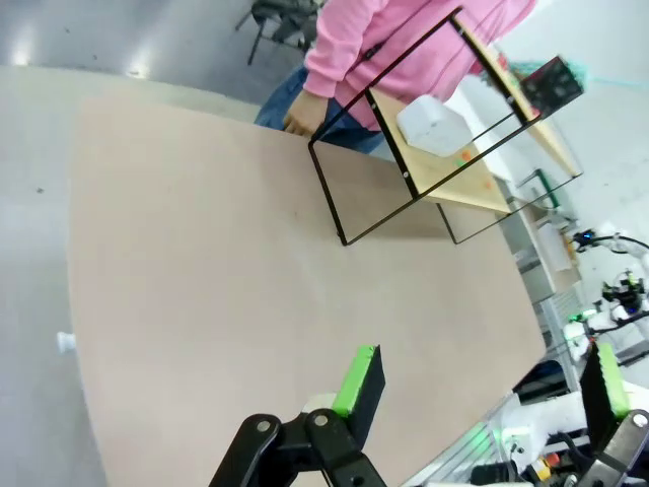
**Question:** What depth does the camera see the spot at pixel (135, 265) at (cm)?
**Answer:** 39.0

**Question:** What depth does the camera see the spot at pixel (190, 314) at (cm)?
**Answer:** 42.5

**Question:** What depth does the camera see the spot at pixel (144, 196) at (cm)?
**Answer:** 44.4

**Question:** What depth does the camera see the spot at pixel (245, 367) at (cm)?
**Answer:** 45.7

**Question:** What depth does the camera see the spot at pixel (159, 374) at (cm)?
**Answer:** 35.0

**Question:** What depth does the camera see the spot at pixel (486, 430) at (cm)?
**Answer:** 78.4

